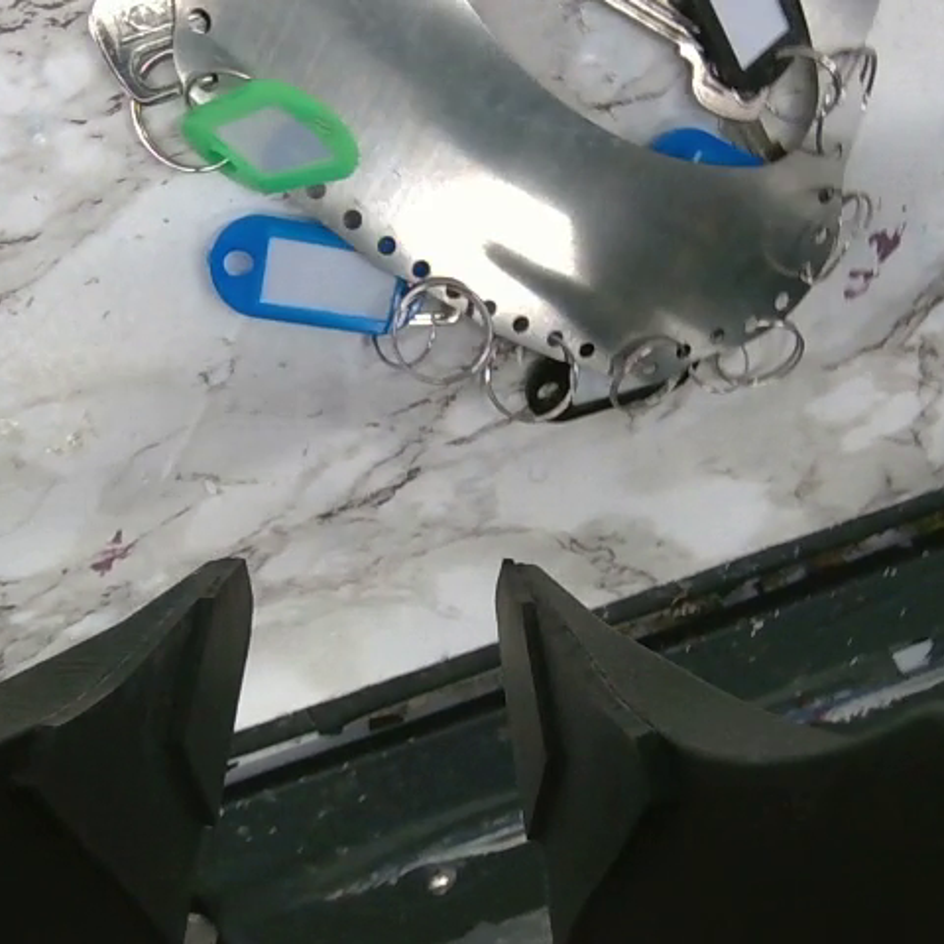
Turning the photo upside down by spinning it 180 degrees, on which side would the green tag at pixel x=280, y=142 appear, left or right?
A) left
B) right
B)
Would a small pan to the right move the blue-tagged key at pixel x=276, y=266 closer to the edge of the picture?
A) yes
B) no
A)
